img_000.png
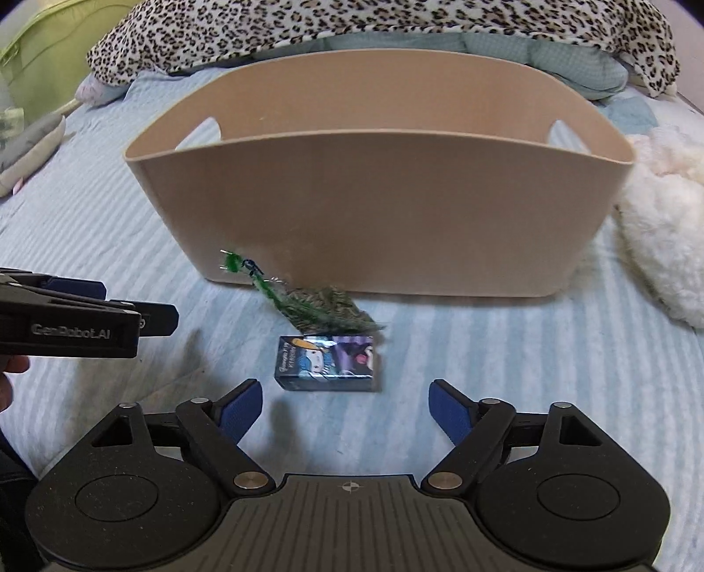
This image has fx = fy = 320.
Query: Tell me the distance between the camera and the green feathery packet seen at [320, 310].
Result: 16.5 cm.
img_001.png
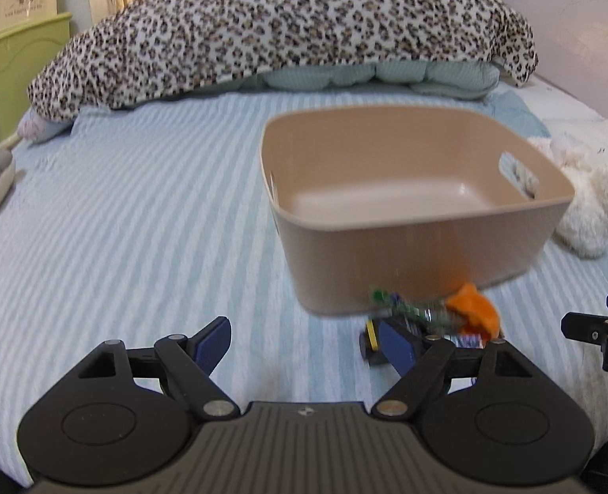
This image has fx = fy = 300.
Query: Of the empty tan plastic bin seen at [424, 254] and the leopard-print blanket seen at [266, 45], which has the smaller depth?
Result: The empty tan plastic bin.
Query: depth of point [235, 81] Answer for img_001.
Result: 64.3 cm.
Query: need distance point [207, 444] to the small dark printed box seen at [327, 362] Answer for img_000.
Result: 9.4 cm.
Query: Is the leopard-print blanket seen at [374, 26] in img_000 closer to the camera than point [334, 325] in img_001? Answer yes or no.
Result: No.
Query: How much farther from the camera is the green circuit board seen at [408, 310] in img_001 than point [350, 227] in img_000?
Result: 5.4 cm.
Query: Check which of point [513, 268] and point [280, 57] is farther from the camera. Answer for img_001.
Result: Point [280, 57].
